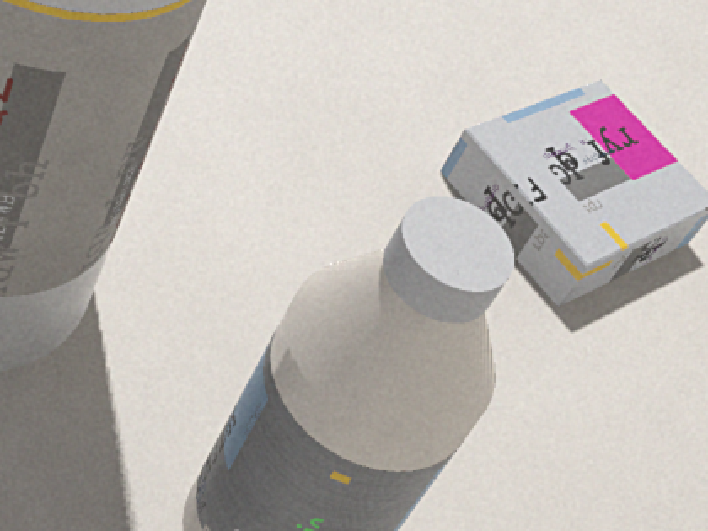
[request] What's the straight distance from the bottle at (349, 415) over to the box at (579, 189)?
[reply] 23.4 cm
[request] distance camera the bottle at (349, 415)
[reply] 40.3 cm
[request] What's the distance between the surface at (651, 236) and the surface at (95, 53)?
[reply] 28.2 cm
